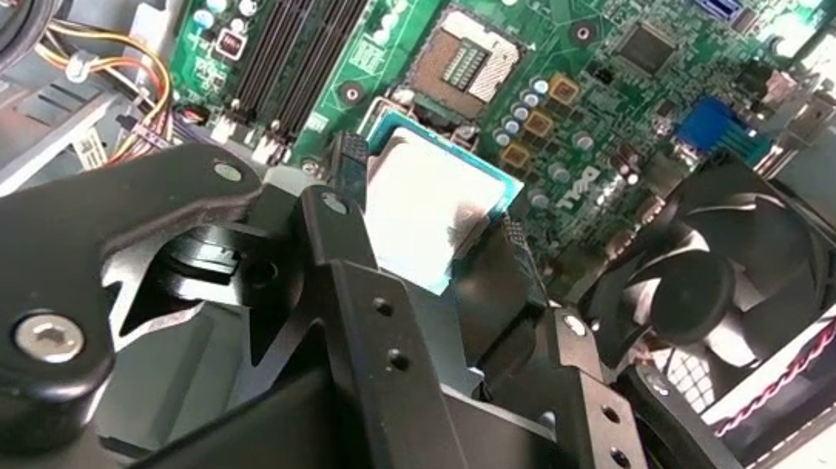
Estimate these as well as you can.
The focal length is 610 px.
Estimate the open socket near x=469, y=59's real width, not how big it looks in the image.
It's about 0.04 metres across.
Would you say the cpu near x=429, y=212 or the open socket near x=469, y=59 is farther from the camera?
Farther: the open socket
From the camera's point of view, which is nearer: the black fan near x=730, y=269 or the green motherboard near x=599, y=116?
Should be the black fan.
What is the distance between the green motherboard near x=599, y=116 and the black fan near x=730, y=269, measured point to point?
It comes to 0.10 metres.
